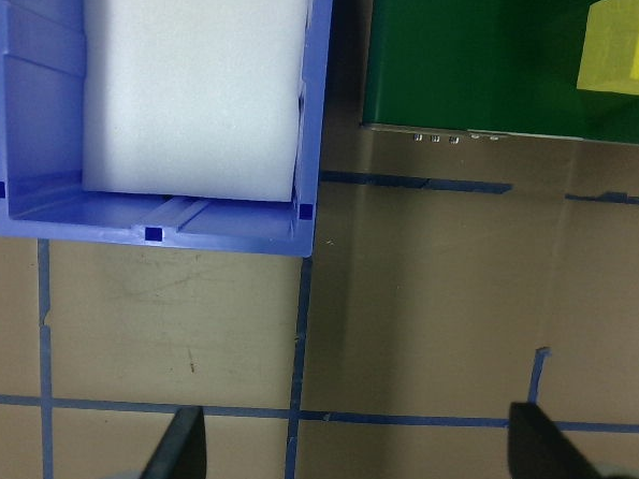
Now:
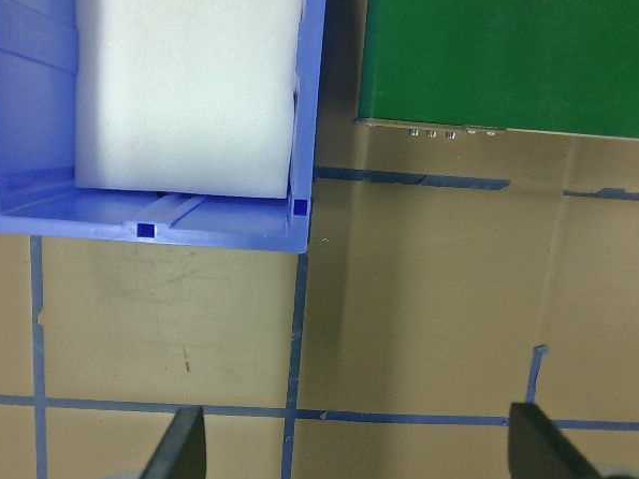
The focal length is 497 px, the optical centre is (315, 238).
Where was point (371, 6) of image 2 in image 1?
[375, 13]
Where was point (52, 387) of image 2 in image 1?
[58, 387]
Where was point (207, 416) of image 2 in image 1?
[210, 416]
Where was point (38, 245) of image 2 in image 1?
[45, 247]
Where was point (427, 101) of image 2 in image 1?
[431, 106]
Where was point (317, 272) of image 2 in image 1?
[321, 274]
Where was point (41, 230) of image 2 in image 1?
[50, 233]
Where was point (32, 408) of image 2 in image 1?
[39, 408]
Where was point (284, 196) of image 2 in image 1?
[288, 199]
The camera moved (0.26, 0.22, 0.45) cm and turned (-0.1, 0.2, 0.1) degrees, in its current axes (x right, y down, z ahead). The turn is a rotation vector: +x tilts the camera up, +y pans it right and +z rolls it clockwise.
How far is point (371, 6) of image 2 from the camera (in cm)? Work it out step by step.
Same point in image 1: (375, 13)
Lens distortion: small
Without the rotation = (375, 13) rotated by (0.1, -0.2, -0.1) degrees = (373, 12)
Shift in y = 12 − 6 = 6 px, too small to triangulate
Depth ≈ 35.9 cm
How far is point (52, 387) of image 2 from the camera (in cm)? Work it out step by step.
Same point in image 1: (58, 387)
Lens distortion: small
Without the rotation = (58, 387) rotated by (0.1, -0.2, -0.1) degrees = (56, 387)
Shift in x = 56 − 52 = 4 px, too small to triangulate
Depth ≈ 47.8 cm
